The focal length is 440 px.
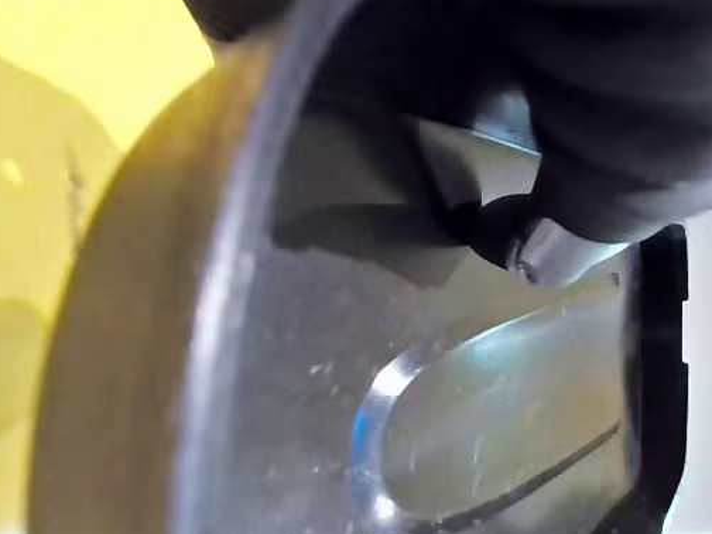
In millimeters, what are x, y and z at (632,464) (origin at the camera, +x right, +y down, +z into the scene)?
(149, 107, 220)

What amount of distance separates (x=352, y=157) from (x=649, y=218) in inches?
2.17

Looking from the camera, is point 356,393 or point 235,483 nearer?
point 235,483

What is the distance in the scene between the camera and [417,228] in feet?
0.34

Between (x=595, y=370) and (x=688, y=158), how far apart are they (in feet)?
0.52

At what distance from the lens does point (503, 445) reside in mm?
138

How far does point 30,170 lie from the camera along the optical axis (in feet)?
0.77

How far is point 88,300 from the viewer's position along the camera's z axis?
5.4cm

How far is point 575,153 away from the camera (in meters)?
0.07

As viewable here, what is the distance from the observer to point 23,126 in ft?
0.77

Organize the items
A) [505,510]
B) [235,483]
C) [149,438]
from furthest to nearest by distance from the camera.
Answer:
[505,510] > [235,483] > [149,438]

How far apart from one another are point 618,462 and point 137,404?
237 millimetres

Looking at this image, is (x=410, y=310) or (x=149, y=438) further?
(x=410, y=310)

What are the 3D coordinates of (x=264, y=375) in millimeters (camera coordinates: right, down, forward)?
(-15, 19, 75)

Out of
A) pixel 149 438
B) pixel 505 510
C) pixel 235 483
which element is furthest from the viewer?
pixel 505 510

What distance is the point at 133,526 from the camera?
4.2 cm

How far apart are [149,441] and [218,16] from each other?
64mm

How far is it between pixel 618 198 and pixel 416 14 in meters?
0.04

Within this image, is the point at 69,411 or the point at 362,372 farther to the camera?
the point at 362,372

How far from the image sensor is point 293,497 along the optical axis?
0.08 m

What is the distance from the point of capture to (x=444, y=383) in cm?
11.5

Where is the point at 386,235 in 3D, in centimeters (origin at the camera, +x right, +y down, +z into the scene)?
(0.7, -0.7, 9.7)

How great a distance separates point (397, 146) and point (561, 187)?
3.7cm
